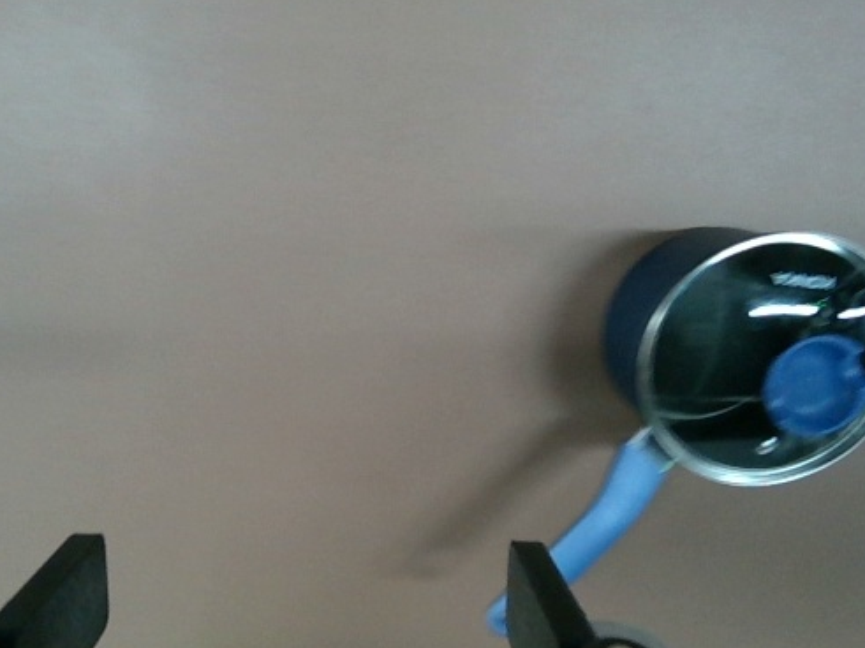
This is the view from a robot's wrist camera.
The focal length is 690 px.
The gripper needs to line up with the lid at pixel 774,349; what side-to-side move does that take?
a. left 28 cm
b. right 28 cm
b

What's the camera's distance to the lid at pixel 774,349?
a. 44 cm
b. 25 cm
a

In image space from the wrist cam, does the gripper go up or down toward the lid at pixel 774,349?
a. down
b. up
b

